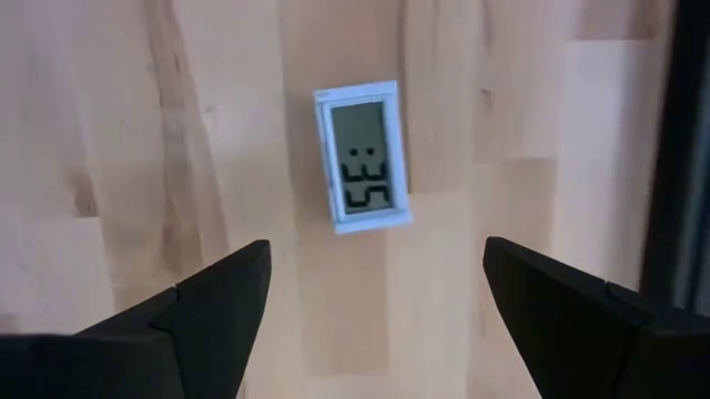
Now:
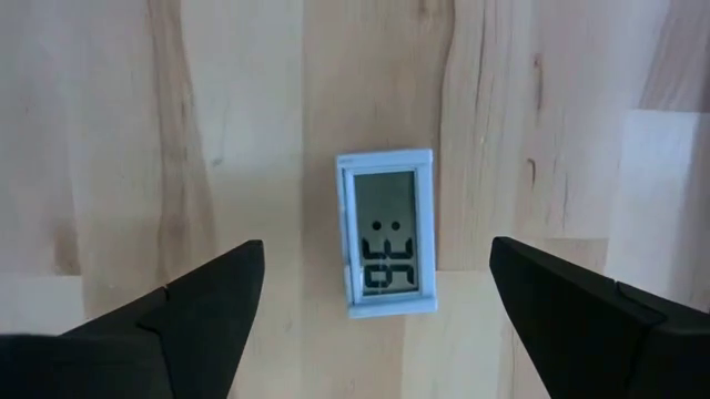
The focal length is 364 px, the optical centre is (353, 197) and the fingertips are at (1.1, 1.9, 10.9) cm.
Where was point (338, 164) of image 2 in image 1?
[316, 99]
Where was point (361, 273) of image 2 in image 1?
[342, 194]
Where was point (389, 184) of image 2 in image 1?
[362, 114]
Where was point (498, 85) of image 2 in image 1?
[452, 25]
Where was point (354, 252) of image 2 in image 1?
[335, 176]
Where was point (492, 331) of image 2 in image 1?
[461, 241]
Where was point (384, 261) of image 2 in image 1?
[362, 183]
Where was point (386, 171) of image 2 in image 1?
[358, 102]
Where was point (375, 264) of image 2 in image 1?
[355, 186]
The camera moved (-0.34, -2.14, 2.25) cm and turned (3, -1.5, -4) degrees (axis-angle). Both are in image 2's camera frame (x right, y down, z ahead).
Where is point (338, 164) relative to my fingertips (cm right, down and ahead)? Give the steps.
Same point in image 1: (316, 99)
Lens distortion: small
With the camera's turn undone = (316, 99) rotated by (-3, 1.5, 4) degrees = (332, 117)
Parallax in y = 117 - 164 = -47 px
Pixels from centre = 117 - 197 = -80 px
Depth = (focal length * move down - pixels from centre * move ahead) / parallax = (364 * (-2.14) - (-80) * 2.25) / (-47) = (-778.96 - (-180)) / (-47) = -598.96 / (-47) = 12.7 cm
Right of the camera = (x - centre x) * depth / focal length = (338 - 353) * 12.7 / 364 = -0.5 cm
Down from the camera = (y - centre y) * depth / focal length = (164 - 197) * 12.7 / 364 = -1.2 cm
From the fingertips = (right, down, depth) - fingertips = (-0.5, -1.2, 12.7) - (1.1, 1.9, 10.9) = (-1.6, -3.1, 1.8) cm
Between the fingers? no
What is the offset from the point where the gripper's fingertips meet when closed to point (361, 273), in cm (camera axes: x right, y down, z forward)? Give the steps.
Same point in image 1: (342, 194)
Lens distortion: small
With the camera's turn undone = (342, 194) rotated by (-3, 1.5, 4) degrees = (351, 213)
Parallax in y = 213 - 273 = -60 px
Pixels from centre = 213 - 197 = 16 px
Depth = (focal length * move down - pixels from centre * move ahead) / parallax = (364 * (-2.14) - 16 * 2.25) / (-60) = (-778.96 - 36) / (-60) = -814.96 / (-60) = 13.6 cm
Right of the camera = (x - centre x) * depth / focal length = (361 - 353) * 13.6 / 364 = 0.3 cm
Down from the camera = (y - centre y) * depth / focal length = (273 - 197) * 13.6 / 364 = 2.8 cm
From the fingertips = (right, down, depth) - fingertips = (0.3, 2.8, 13.6) - (1.1, 1.9, 10.9) = (-0.8, 0.9, 2.7) cm
Between the fingers? no
